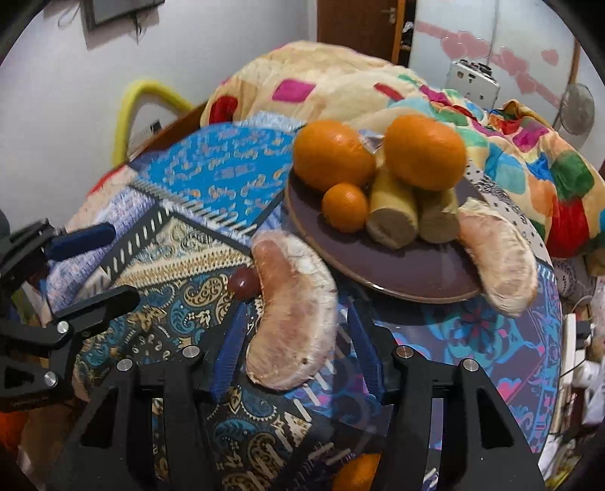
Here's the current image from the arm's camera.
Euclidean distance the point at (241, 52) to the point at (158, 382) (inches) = 75.1
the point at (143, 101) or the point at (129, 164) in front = point at (129, 164)
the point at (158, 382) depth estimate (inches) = 2.4
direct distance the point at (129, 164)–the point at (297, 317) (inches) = 21.3
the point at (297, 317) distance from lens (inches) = 4.6
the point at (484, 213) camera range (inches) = 5.5
